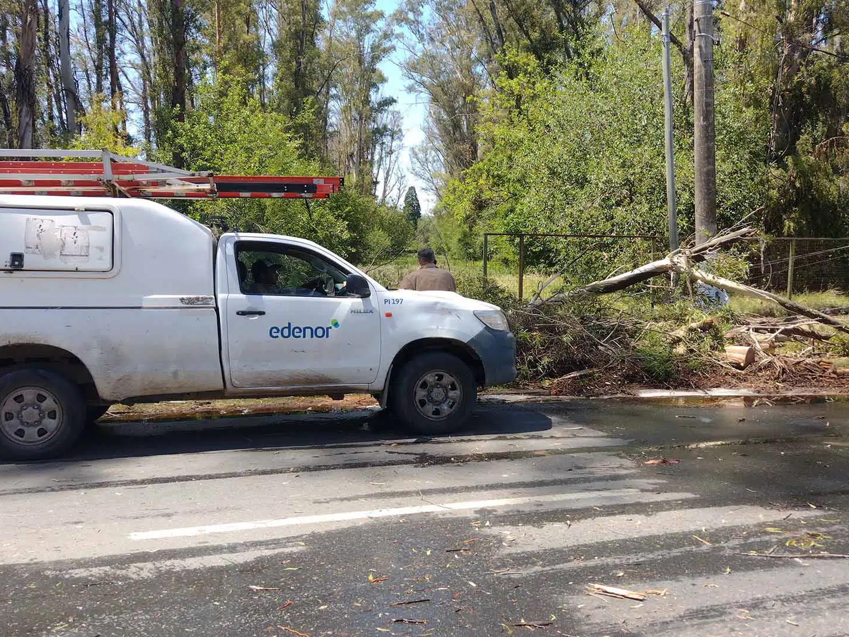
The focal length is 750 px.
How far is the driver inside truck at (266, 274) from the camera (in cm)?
711.3
